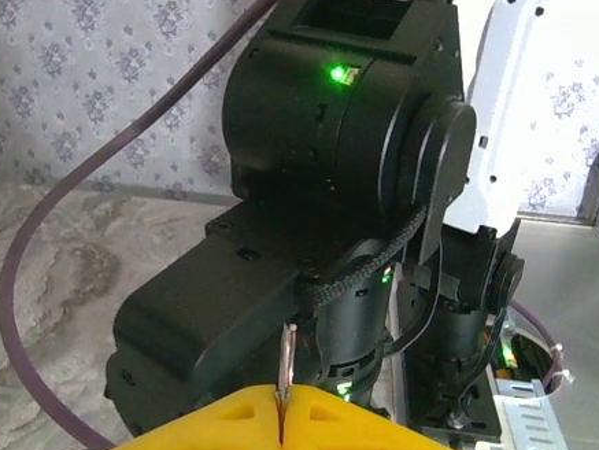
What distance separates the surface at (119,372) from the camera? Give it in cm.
17.6 cm
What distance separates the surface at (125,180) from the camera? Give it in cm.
82.1 cm
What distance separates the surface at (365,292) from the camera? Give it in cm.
21.1 cm
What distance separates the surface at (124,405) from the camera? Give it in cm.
18.5 cm
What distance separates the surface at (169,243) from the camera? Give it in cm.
63.2 cm
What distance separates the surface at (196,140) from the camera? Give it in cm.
77.9 cm
